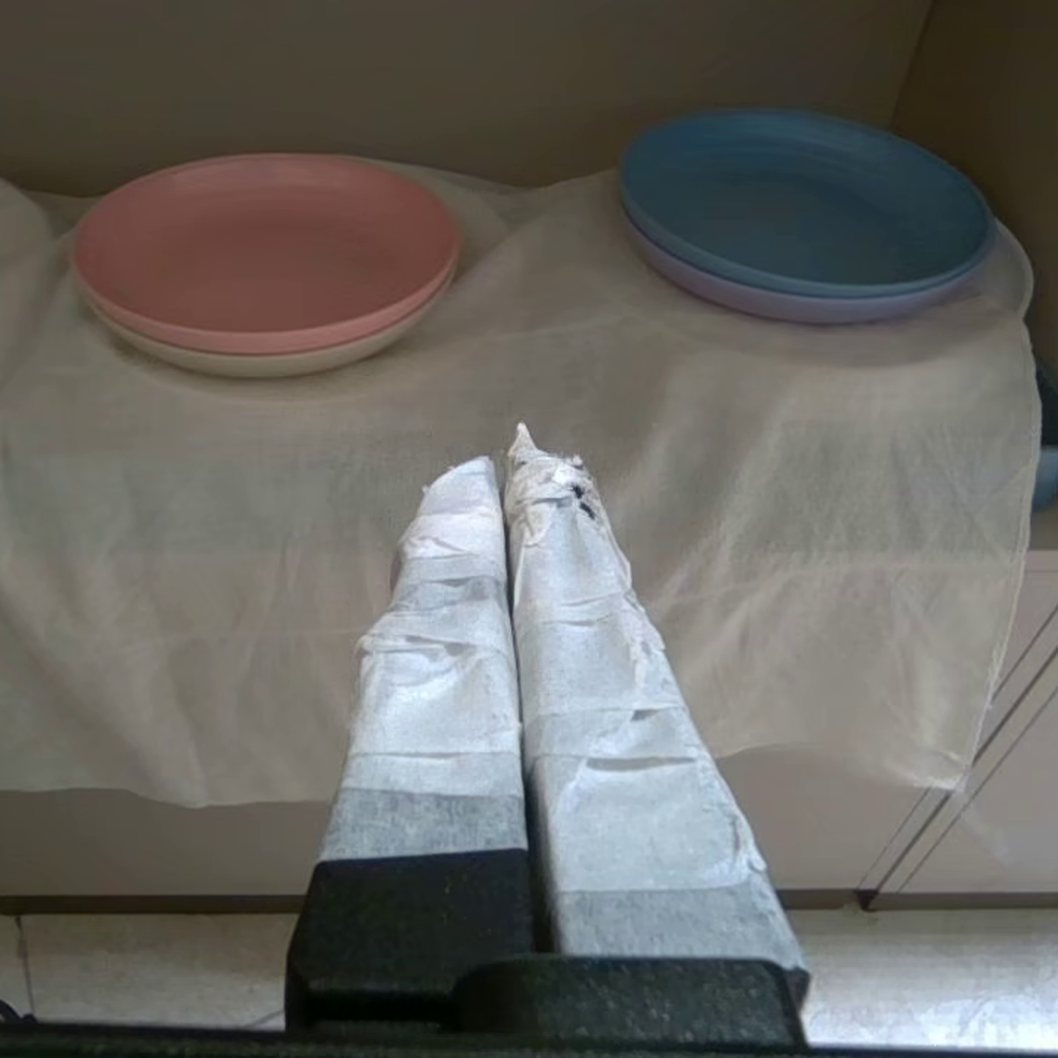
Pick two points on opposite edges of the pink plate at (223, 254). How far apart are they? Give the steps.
True size ≈ 18.6 cm
Endpoints: (72, 254), (457, 254)
Size in pixels = 457 − 72 = 385 px
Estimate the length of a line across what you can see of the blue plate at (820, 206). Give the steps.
True size ≈ 18.7 cm
Endpoints: (621, 169), (994, 239)
Size in pixels = √((994 − 621)² + (239 − 169)²) = 380 px
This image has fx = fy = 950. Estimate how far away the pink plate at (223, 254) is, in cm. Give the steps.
Depth = focal length × true size / size in pixels = 950 × 18.6 / 385 = 45.9 cm
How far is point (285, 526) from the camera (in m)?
0.428
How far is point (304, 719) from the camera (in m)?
0.494
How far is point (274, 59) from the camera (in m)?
0.601
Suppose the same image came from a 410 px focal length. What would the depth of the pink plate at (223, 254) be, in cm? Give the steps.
Depth = focal length × true size / size in pixels = 410 × 18.6 / 385 = 19.8 cm
